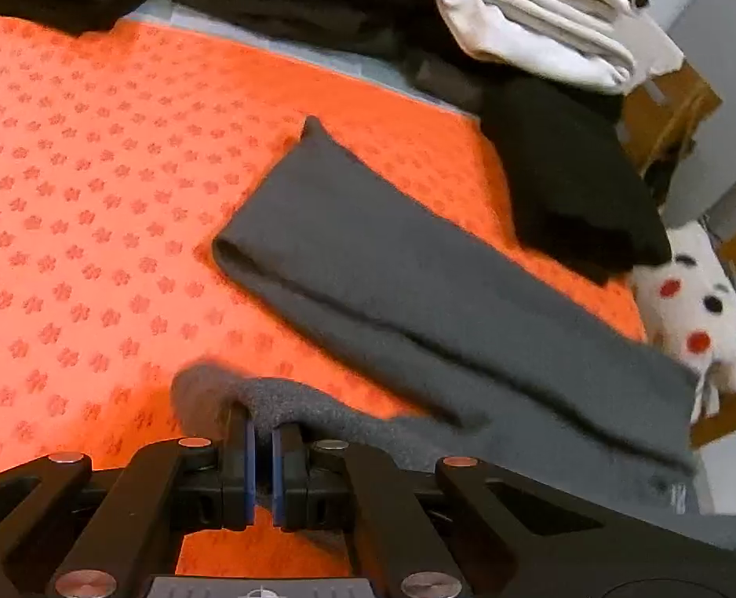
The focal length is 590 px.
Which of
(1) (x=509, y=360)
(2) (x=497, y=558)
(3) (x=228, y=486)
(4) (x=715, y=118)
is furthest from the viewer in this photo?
(4) (x=715, y=118)

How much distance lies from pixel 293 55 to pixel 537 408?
0.388 meters

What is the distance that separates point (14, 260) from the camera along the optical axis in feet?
0.958

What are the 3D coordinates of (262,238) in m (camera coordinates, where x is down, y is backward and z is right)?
(-0.037, -0.353, -0.064)

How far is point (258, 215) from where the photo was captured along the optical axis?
364mm

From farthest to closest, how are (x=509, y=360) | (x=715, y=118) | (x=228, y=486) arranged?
(x=715, y=118) > (x=509, y=360) > (x=228, y=486)

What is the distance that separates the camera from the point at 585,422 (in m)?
0.400

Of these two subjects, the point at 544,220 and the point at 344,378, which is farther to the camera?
the point at 544,220

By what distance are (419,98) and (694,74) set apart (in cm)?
76.7

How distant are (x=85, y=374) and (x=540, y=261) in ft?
1.297

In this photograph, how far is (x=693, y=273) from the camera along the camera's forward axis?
92.2cm

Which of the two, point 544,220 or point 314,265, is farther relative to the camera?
point 544,220

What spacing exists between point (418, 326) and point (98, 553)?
0.317 metres

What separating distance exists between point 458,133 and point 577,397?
303 millimetres

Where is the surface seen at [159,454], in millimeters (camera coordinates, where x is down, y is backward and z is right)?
(28, -97, -36)

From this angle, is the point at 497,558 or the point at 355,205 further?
the point at 355,205

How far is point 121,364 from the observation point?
0.292 metres

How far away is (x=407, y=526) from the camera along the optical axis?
77 millimetres

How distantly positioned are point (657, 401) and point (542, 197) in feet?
0.654

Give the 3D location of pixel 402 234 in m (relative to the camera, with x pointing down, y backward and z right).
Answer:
(-0.046, -0.418, 0.025)

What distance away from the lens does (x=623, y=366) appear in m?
0.453

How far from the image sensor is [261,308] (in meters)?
0.354

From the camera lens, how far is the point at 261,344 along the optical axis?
1.118 ft
